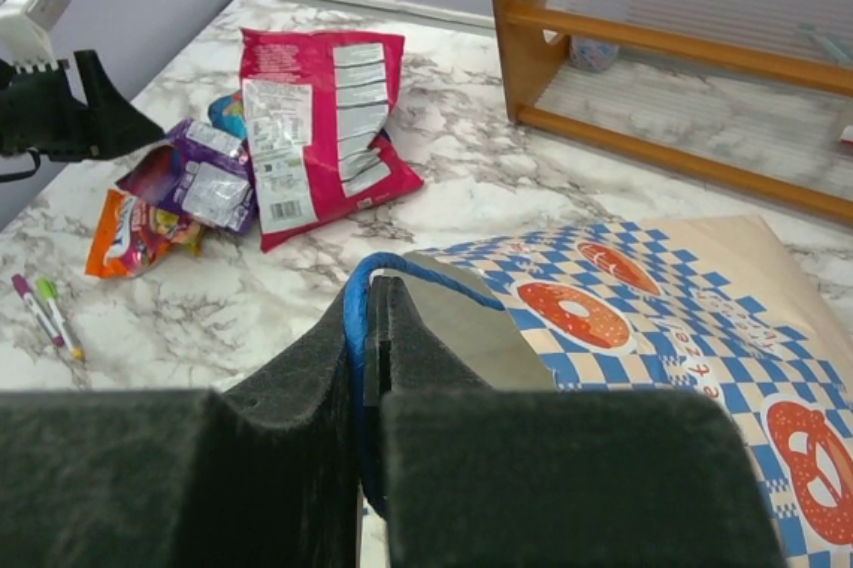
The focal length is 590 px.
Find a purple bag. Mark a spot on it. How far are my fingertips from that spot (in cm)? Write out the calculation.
Where the fingertips would meet: at (373, 284), depth ≈ 14.9 cm
Purple bag: at (196, 175), depth ≈ 66.8 cm
Forward = object depth - fingertip depth = 66.8 - 14.9 = 51.9 cm
Right of the fingertips ≈ -22.5 cm
Down from the fingertips ≈ -6.0 cm
Straight-line distance = √(forward² + right² + down²) = √(51.9² + (-22.5)² + (-6.0)²) = 56.9 cm
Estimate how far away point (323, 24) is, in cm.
90.0
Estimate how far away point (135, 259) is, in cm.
67.5
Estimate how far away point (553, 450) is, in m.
0.032
